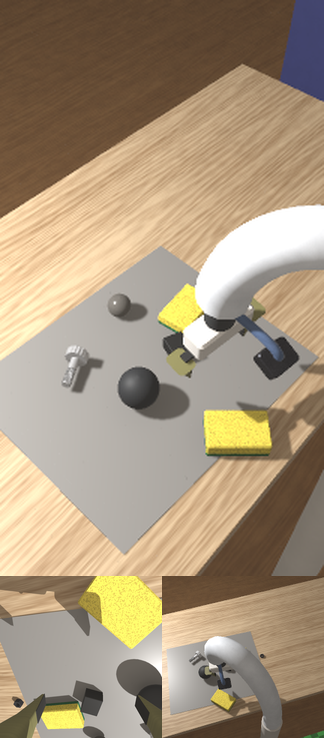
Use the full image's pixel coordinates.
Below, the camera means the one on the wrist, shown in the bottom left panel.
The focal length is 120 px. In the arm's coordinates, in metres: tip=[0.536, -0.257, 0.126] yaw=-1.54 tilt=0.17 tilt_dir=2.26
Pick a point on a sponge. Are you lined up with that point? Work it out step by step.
Sponge: pixel (123, 607)
Going straight down, the gripper lands at: (94, 664)
Offset right in the image ≈ 0.032 m
Offset up in the image ≈ 0.101 m
Image right, in the arm's axes = (cos(yaw), sin(yaw)) = (cos(-1.54), sin(-1.54)) = (0.031, -1.000)
Image up, in the arm's axes = (-sin(yaw), cos(yaw)) = (1.000, 0.031)
Move = offset right × image right + offset up × image up = 0.032 × (0.031, -1.000) + 0.101 × (1.000, 0.031) = (0.102, -0.029) m
Target = tip + move = (0.536, -0.257) + (0.102, -0.029) = (0.638, -0.286) m
Length of the move = √(0.102² + (-0.029)²) = 0.106 m
Lined up (within 0.02 m)? 0.106 ≥ 0.02, so no
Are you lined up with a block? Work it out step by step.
Block: pixel (91, 702)
Going straight down, the gripper lands at: (94, 664)
Offset right in the image ≈ 0.001 m
Offset up in the image ≈ -0.069 m
Image right, in the arm's axes = (cos(yaw), sin(yaw)) = (cos(-1.54), sin(-1.54)) = (0.031, -1.000)
Image up, in the arm's axes = (-sin(yaw), cos(yaw)) = (1.000, 0.031)
Move = offset right × image right + offset up × image up = 0.001 × (0.031, -1.000) + (-0.069) × (1.000, 0.031) = (-0.069, -0.003) m
Target = tip + move = (0.536, -0.257) + (-0.069, -0.003) = (0.467, -0.260) m
Length of the move = √((-0.069)² + (-0.003)²) = 0.069 m
Lined up (within 0.02 m)? 0.069 ≥ 0.02, so no
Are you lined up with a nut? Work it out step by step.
Nut: pixel (18, 703)
Going straight down, the gripper lands at: (94, 664)
Offset right in the image ≈ -0.177 m
Offset up in the image ≈ -0.120 m
Image right, in the arm's axes = (cos(yaw), sin(yaw)) = (cos(-1.54), sin(-1.54)) = (0.031, -1.000)
Image up, in the arm's axes = (-sin(yaw), cos(yaw)) = (1.000, 0.031)
Move = offset right × image right + offset up × image up = -0.177 × (0.031, -1.000) + (-0.120) × (1.000, 0.031) = (-0.125, 0.173) m
Target = tip + move = (0.536, -0.257) + (-0.125, 0.173) = (0.411, -0.084) m
Length of the move = √((-0.125)² + 0.173²) = 0.213 m
Lined up (within 0.02 m)? 0.213 ≥ 0.02, so no
